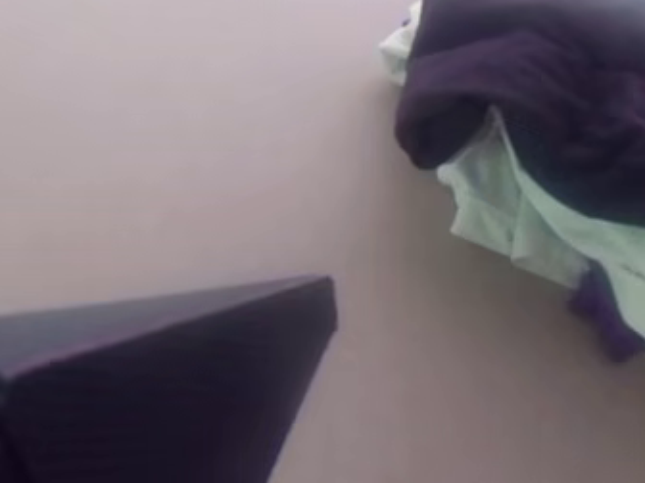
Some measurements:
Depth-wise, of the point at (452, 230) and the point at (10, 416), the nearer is the point at (10, 416).
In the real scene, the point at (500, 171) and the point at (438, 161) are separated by 0.046 meters, point to point.
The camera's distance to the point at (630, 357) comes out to 0.371 meters.
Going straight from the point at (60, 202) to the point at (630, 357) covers 0.364 meters.
